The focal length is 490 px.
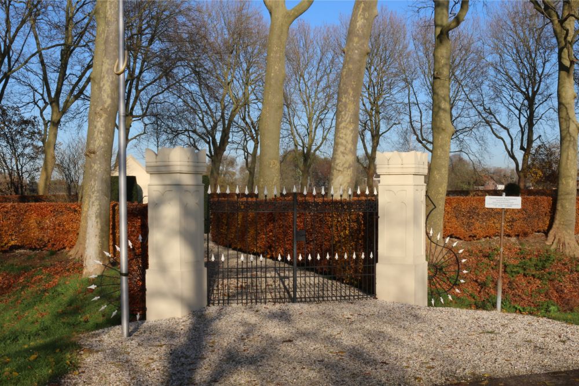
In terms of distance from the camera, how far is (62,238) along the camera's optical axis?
47.3 ft

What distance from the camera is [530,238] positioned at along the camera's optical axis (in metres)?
17.5

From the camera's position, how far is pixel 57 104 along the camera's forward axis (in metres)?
20.0

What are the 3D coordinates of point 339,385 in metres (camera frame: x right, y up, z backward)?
(0.47, -1.81, -4.67)

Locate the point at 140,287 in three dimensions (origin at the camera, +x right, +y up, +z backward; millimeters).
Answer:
(-2297, -1459, -7652)

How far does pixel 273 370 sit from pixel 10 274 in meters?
9.16

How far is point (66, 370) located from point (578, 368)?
5.32 m

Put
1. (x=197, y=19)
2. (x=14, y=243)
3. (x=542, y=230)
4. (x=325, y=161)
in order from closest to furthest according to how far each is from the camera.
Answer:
(x=14, y=243) < (x=542, y=230) < (x=197, y=19) < (x=325, y=161)

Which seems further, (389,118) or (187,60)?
(389,118)

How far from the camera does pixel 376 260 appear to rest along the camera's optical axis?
28.0 ft

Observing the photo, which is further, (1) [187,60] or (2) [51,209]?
(1) [187,60]

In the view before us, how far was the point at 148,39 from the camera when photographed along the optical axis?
21.2m

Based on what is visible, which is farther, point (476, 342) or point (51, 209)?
point (51, 209)

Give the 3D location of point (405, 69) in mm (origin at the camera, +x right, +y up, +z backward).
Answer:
(7247, 7774, -31047)

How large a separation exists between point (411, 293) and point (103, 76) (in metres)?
7.16

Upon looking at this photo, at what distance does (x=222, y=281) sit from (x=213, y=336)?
3.20m

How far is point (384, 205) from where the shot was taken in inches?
319

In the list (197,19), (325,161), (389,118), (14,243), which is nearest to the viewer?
(14,243)

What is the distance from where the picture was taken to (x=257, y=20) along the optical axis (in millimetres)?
29531

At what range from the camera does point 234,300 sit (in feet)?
26.4

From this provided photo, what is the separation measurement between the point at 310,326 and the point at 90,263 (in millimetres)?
5511

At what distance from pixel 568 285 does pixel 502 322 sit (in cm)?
607

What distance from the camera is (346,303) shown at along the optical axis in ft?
25.6
